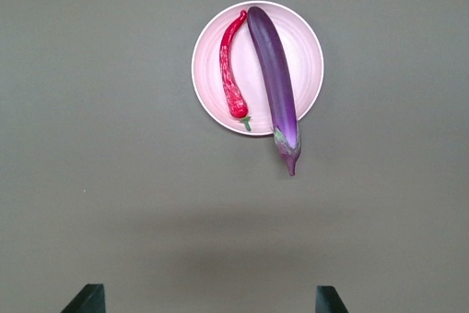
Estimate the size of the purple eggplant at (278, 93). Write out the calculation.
Physical span ≈ 23.0 cm
Edge pixels: (259, 8), (295, 164)
Span in pixels = √((295 − 259)² + (164 − 8)²) = 160 px
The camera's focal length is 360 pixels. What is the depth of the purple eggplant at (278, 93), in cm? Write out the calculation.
Distance = focal length × physical span / span in pixels = 360 × 23.0 / 160 = 51.8 cm
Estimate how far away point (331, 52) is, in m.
0.551
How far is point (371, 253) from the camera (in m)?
0.578
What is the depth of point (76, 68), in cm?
55.9
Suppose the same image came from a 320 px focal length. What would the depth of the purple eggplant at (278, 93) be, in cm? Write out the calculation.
Distance = focal length × physical span / span in pixels = 320 × 23.0 / 160 = 46.0 cm
